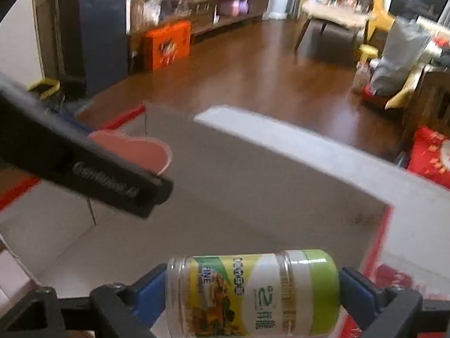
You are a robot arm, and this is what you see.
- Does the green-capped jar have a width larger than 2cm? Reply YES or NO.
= YES.
